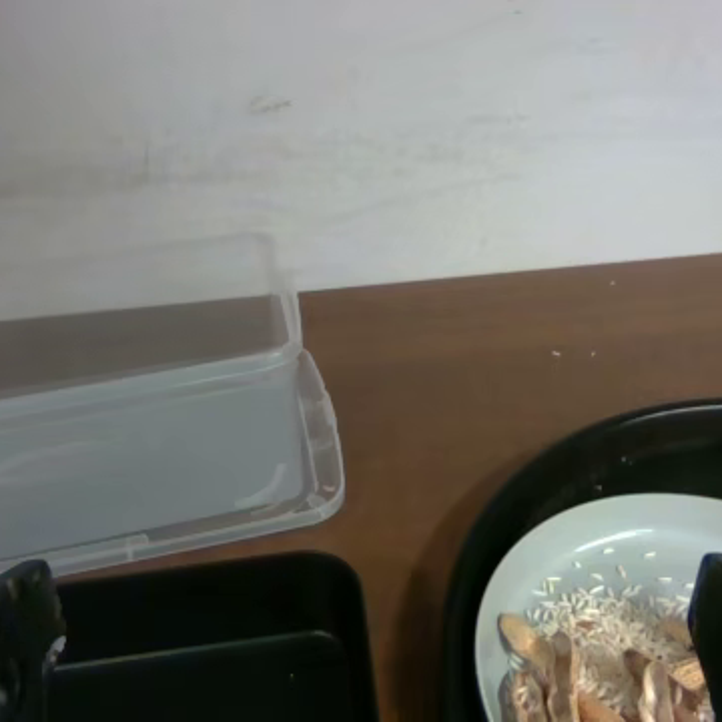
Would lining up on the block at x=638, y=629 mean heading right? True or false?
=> I can't tell, because I don't see any block.
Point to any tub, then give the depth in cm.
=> x=39, y=462, 31 centimeters
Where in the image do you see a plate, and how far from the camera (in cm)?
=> x=618, y=542, 30 centimeters
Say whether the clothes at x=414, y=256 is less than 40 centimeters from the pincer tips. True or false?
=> I can't spot any clothes.
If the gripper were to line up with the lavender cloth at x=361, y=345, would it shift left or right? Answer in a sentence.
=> I'd need a view that shows the lavender cloth, and this one doesn't.
